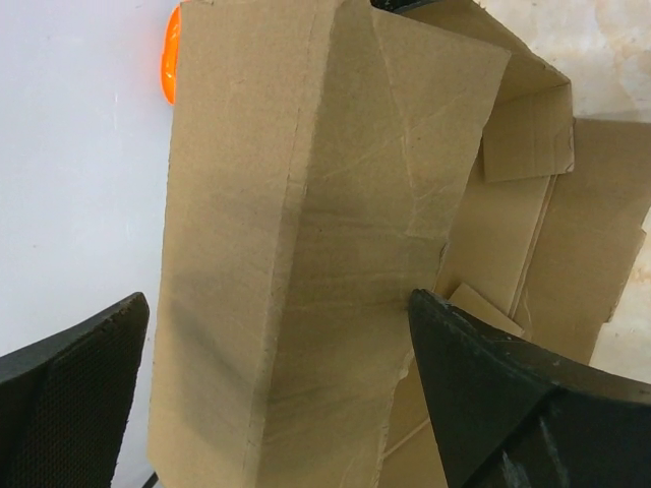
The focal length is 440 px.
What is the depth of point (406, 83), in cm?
11.7
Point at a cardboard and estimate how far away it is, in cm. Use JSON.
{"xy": [335, 96], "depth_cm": 10.7}
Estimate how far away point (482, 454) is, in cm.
9.5
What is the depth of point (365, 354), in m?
0.15
